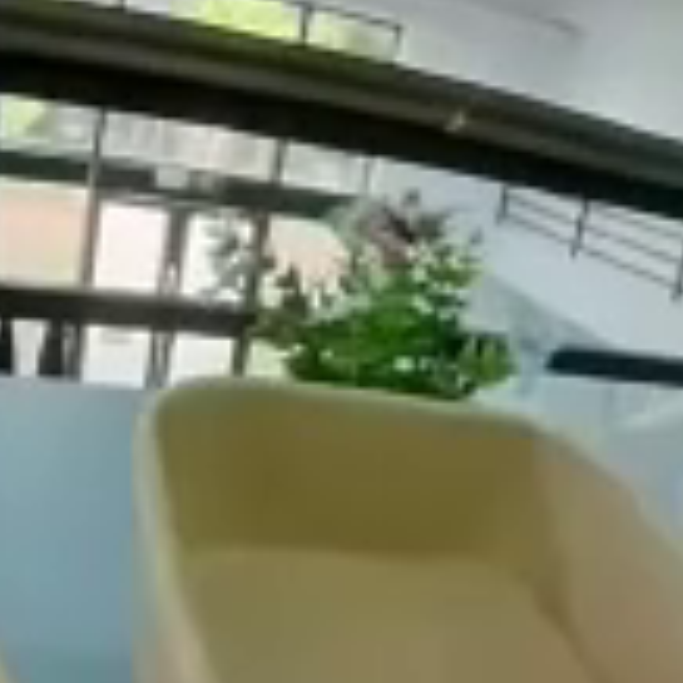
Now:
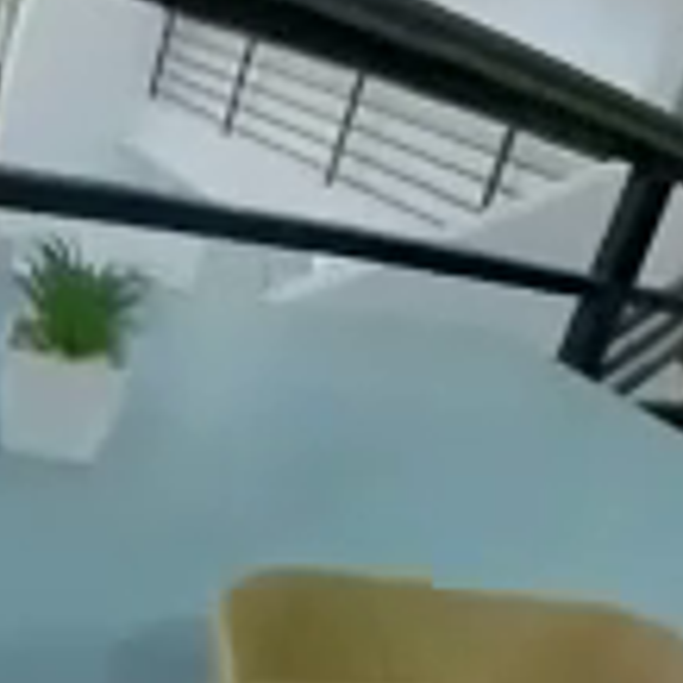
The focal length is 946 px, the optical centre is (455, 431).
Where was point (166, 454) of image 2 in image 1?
out of view
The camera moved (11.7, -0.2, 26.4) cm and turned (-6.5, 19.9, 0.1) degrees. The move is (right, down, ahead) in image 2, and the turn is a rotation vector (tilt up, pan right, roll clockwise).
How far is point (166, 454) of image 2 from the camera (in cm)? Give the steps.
Same point in image 1: out of view, so can't triangulate
Depth ≈ 40.9 cm
